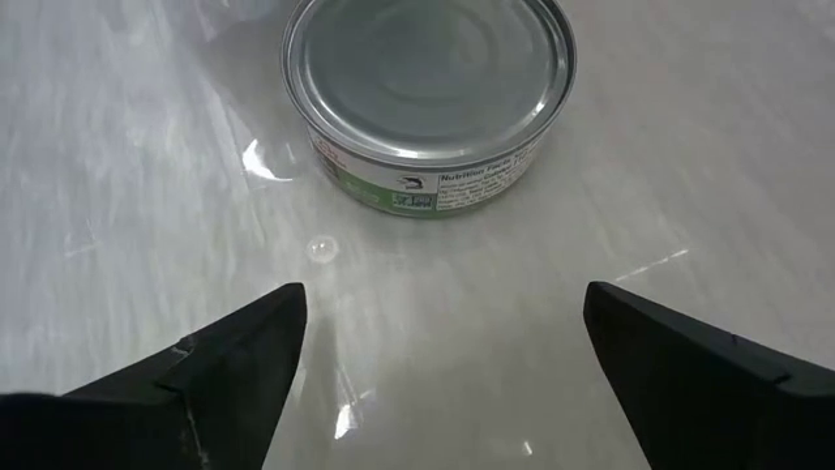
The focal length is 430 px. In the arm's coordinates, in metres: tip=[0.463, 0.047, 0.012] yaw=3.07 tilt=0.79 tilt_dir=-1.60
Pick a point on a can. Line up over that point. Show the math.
Can: at (424, 105)
Going straight down, the gripper lands at: (453, 329)
Error right in the picture ≈ -0.007 m
Error up in the picture ≈ 0.058 m
Picture right, in the arm's axes = (cos(yaw), sin(yaw)) = (cos(3.07), sin(3.07)) = (-0.997, 0.072)
Picture up, in the arm's axes = (-sin(yaw), cos(yaw)) = (-0.072, -0.997)
Move = error right × picture right + error up × picture up = -0.007 × (-0.997, 0.072) + 0.058 × (-0.072, -0.997) = (0.003, -0.058) m
Goal = tip + move = (0.463, 0.047) + (0.003, -0.058) = (0.466, -0.011) m
Length of the move = √(0.003² + (-0.058)²) = 0.058 m
Already lined up (within 0.02 m)? 0.058 ≥ 0.02, so no
